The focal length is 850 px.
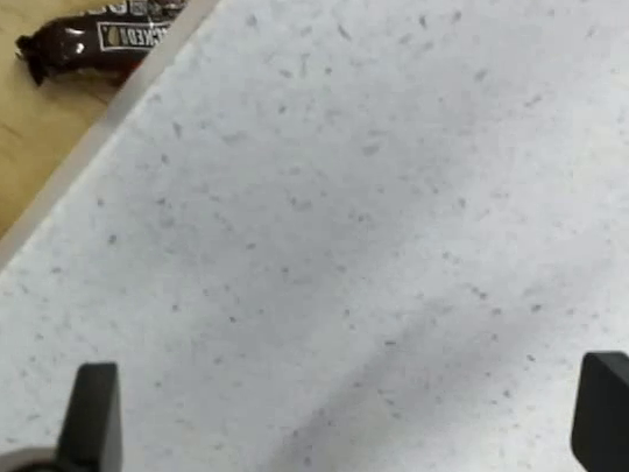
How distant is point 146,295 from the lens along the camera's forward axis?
0.230m

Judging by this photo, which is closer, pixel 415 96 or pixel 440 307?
pixel 415 96

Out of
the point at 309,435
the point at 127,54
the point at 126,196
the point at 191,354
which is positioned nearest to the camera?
the point at 126,196

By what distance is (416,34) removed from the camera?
21.7 cm

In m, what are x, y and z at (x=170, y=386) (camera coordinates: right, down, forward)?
(-0.042, 0.044, 0.244)

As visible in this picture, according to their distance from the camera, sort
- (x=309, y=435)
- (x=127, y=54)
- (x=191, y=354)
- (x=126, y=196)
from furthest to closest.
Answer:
1. (x=127, y=54)
2. (x=309, y=435)
3. (x=191, y=354)
4. (x=126, y=196)

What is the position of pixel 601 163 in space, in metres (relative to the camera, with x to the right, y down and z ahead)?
(0.075, -0.019, 0.243)

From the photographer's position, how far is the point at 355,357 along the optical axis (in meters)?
0.253

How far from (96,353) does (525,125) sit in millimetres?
131

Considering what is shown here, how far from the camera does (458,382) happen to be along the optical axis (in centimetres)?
26.4

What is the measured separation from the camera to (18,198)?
1.208 feet

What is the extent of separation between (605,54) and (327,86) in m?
0.070

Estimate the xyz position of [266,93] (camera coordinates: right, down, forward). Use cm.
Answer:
(-1.2, -3.5, 21.5)

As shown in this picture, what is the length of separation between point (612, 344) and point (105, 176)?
0.523ft

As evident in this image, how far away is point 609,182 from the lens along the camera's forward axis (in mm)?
245

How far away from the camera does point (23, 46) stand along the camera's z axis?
0.316m

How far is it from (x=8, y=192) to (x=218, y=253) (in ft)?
0.578

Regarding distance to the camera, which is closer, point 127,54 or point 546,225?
point 546,225

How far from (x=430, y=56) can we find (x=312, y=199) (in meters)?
0.046

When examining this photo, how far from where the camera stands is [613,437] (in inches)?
6.03

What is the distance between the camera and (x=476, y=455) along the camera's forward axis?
278 millimetres

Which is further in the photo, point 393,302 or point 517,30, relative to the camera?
point 393,302

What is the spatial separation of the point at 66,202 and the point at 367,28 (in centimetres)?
8.6
